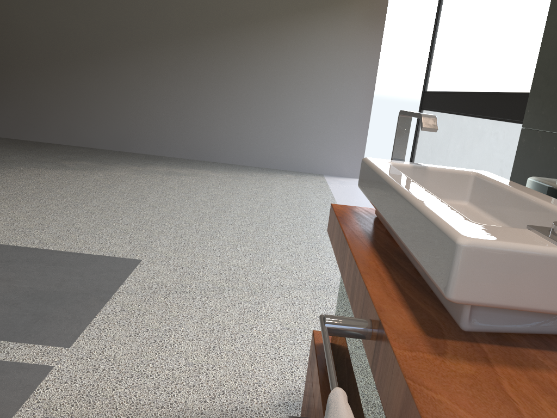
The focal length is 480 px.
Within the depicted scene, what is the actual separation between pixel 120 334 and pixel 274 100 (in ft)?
15.0

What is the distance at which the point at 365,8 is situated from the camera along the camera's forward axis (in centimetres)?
581

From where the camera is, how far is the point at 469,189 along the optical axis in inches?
49.9

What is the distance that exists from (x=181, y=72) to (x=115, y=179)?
6.62ft

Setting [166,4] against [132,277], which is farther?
[166,4]

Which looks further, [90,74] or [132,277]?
[90,74]

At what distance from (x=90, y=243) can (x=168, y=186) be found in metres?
1.74

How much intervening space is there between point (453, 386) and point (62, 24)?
650cm

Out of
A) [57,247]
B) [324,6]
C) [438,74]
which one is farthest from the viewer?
[324,6]

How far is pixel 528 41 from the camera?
3328 millimetres

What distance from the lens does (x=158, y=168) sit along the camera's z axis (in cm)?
538

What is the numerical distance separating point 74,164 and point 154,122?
4.51 feet

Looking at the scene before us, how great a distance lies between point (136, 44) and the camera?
19.4 ft

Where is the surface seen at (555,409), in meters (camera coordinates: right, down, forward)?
(0.30, 0.22, 0.52)

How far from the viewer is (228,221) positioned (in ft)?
11.9

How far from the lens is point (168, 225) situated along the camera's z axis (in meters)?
3.37

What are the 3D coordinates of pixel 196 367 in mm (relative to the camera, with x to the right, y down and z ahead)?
(-296, 591, 1745)

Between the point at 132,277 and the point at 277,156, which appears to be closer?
the point at 132,277

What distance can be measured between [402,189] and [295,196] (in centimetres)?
390

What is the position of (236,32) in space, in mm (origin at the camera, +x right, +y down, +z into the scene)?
(-514, -2088, 5885)

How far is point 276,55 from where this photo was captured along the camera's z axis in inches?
234

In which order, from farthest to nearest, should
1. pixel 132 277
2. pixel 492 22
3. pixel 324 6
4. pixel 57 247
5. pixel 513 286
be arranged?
pixel 324 6 → pixel 492 22 → pixel 57 247 → pixel 132 277 → pixel 513 286

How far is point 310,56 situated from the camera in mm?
5942
